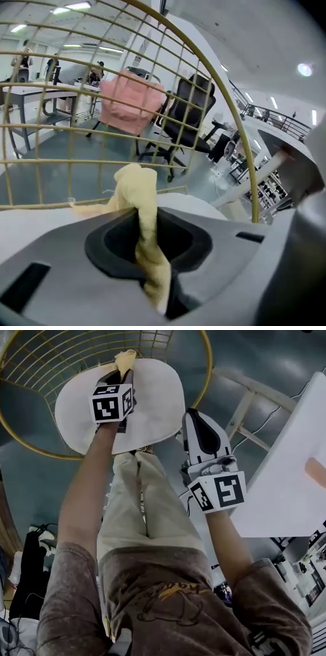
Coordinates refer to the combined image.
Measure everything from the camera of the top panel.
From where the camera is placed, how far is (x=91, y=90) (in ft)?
3.21

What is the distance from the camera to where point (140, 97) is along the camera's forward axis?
3.571ft

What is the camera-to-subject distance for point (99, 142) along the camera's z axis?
0.89 m

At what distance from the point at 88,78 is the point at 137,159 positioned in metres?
1.55

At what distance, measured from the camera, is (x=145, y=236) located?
8.8 cm

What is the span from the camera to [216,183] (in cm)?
171.2

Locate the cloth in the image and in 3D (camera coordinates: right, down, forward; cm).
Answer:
[138, 185], at (-2.5, 2.4, 9.4)

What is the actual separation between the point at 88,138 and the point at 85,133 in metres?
0.10

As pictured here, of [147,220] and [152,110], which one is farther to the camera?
[152,110]

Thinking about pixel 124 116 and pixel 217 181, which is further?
pixel 217 181

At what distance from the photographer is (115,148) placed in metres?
0.96

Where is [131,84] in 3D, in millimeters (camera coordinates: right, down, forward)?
(-371, -1054, 998)

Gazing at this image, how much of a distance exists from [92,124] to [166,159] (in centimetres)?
116.7

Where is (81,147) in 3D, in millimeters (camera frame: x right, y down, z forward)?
(-767, -147, 694)

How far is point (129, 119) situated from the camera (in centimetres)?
81.9

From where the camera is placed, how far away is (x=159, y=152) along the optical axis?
1.10 meters

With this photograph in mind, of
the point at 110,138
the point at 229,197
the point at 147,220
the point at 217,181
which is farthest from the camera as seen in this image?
the point at 217,181

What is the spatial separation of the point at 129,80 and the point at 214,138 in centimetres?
322.7
